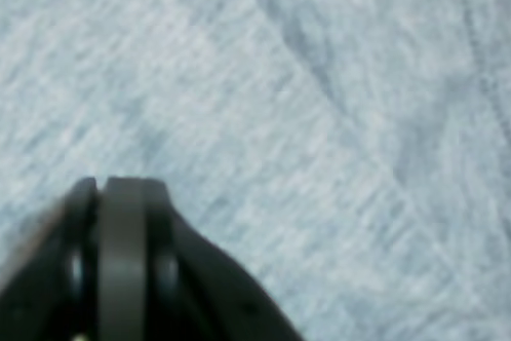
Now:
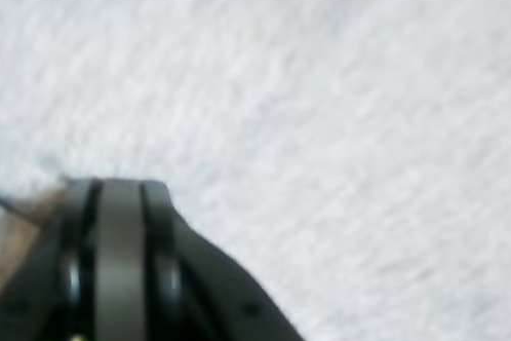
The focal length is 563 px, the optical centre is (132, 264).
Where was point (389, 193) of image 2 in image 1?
[7, 53]
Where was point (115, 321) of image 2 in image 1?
moved
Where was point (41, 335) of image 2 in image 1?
on the gripper
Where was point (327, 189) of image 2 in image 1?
out of view
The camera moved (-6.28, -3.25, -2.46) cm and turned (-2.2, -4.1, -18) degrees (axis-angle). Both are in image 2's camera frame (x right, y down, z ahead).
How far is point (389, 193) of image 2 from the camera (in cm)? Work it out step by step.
Match in image 1: (7, 53)
Lens distortion: small
With the camera's turn undone = (7, 53) rotated by (2.2, 4.1, 18) degrees = (121, 8)
Parallax in x = 121 - 389 = -268 px
Pixels from centre = 121 - 132 = -11 px
Depth = (focal length * move right - pixels from centre * move ahead) / parallax = (563 * (-6.28) - (-11) * (-2.46)) / (-268) = (-3535.64 - 27.06) / (-268) = -3562.7 / (-268) = 13.3 cm
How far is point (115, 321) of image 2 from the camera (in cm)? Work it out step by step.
Match in image 1: it moved, so can't triangulate
Depth ~ 9.0 cm
